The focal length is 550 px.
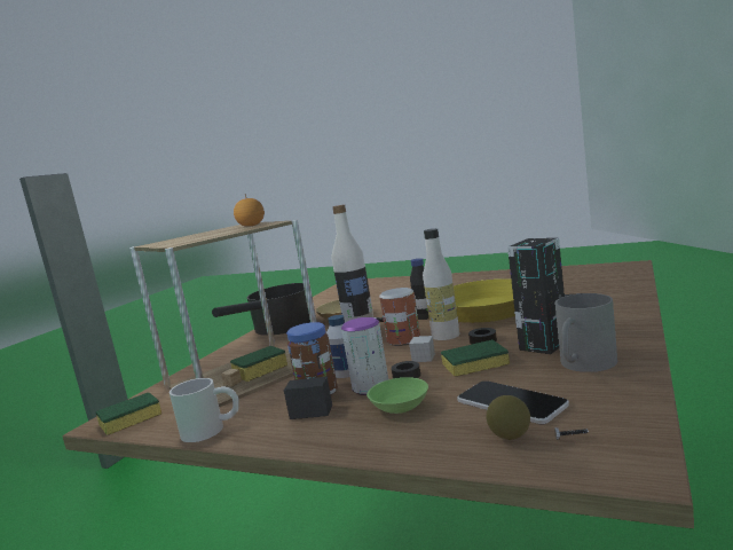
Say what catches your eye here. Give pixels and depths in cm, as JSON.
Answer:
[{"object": "bottle", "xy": [349, 270], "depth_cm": 126.6}, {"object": "jar", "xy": [312, 353], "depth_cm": 92.4}, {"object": "mug", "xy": [199, 409], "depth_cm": 86.0}]

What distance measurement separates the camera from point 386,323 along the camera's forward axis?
45.56 inches

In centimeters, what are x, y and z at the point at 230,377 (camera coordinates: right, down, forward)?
(-26.3, 19.9, 105.8)

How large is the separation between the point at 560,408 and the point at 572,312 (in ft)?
0.57

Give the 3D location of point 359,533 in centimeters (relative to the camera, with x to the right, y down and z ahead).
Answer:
(-2.2, 75.6, 159.6)

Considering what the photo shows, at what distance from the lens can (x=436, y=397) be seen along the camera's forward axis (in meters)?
0.88

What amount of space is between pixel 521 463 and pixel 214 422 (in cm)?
48.4

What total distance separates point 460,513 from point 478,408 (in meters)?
0.94

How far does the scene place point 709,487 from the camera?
5.056ft

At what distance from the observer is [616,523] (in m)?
1.46

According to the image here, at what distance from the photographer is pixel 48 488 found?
217.0cm

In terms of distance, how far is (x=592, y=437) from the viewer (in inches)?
27.29

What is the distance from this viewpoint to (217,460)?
0.82 m

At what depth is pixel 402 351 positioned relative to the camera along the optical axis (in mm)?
1121

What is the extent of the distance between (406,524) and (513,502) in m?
1.08

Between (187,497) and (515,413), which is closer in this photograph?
(515,413)

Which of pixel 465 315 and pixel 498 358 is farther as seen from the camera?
pixel 465 315

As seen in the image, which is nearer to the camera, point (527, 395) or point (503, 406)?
point (503, 406)
